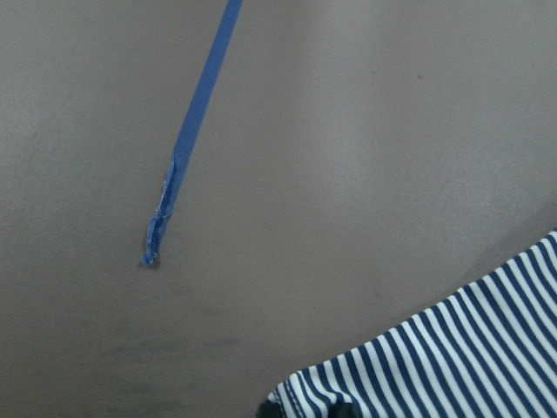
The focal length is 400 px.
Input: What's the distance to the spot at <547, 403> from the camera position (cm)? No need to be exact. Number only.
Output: 16
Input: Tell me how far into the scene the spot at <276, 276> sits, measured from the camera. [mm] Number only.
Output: 184
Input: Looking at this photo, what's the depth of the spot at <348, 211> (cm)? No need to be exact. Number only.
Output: 20
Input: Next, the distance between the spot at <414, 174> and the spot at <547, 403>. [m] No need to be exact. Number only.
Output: 0.11
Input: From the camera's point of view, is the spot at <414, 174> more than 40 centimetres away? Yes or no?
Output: no
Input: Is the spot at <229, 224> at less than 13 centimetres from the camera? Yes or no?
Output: no
